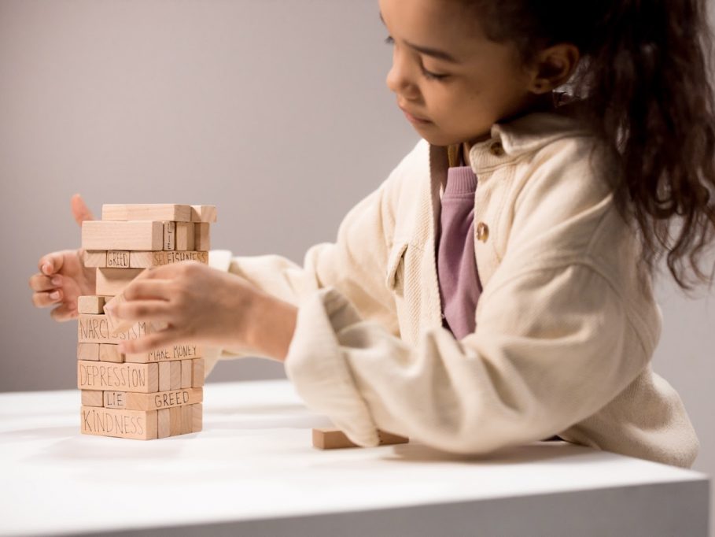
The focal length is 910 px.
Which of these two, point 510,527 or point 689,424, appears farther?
point 689,424

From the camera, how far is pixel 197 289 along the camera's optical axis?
0.82 m

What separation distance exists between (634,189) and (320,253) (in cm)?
53

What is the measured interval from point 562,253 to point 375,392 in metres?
0.20

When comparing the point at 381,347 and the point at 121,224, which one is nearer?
the point at 381,347

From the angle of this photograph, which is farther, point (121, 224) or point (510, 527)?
point (121, 224)

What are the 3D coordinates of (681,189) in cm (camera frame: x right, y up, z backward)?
(31, 8, -86)

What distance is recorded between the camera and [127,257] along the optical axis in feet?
3.17

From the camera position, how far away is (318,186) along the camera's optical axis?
6.41ft

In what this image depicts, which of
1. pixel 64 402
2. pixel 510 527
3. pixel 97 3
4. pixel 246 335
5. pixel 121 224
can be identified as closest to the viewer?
pixel 510 527

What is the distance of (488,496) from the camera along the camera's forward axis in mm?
664

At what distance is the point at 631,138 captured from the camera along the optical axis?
0.87 metres

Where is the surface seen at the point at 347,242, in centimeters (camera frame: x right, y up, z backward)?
(-1, 3, -123)

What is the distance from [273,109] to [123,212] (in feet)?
3.18

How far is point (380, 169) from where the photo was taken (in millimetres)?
1996

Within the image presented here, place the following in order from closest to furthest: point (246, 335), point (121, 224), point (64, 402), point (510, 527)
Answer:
point (510, 527) → point (246, 335) → point (121, 224) → point (64, 402)

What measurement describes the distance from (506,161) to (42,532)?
1.75ft

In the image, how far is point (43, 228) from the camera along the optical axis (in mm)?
1802

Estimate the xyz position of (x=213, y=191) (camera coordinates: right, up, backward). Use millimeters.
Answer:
(-300, 160, -1891)

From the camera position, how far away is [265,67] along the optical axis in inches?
75.0

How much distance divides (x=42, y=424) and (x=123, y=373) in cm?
17

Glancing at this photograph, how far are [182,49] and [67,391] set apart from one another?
82cm

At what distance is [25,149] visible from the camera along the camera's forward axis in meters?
1.78
